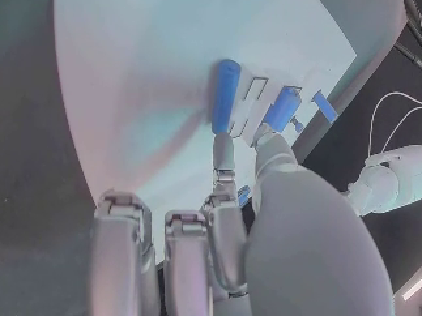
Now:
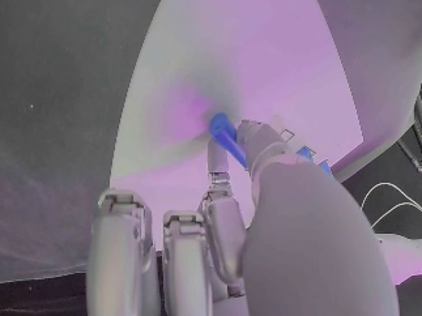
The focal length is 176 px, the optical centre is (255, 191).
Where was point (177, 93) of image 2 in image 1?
[119, 107]
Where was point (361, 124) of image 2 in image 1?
[348, 39]
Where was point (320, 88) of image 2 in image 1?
[283, 15]
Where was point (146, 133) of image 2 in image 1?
[111, 159]
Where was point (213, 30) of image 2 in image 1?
[122, 25]
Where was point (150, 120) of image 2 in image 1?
[108, 146]
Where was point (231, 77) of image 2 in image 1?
[168, 57]
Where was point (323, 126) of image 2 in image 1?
[303, 56]
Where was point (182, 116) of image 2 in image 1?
[136, 124]
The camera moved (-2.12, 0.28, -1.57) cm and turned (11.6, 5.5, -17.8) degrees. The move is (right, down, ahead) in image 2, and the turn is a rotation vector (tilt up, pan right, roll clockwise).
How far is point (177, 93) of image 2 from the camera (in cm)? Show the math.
In image 1: (119, 107)
Lens distortion: too large to triangulate
Depth ~ 8.8 cm
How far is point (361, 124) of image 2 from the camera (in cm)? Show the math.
In image 1: (348, 39)
Lens distortion: too large to triangulate
Depth ~ 25.0 cm
